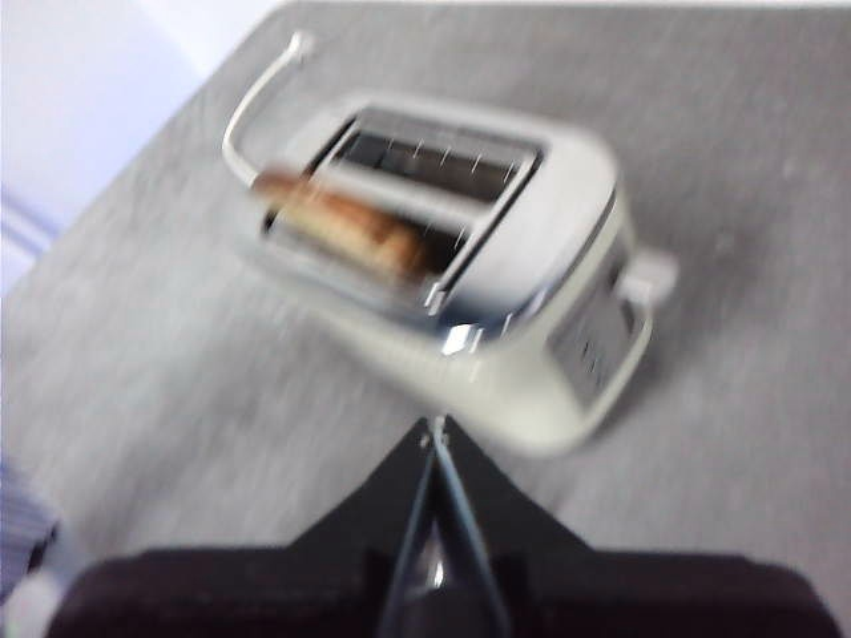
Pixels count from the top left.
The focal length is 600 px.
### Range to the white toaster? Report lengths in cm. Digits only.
28.6

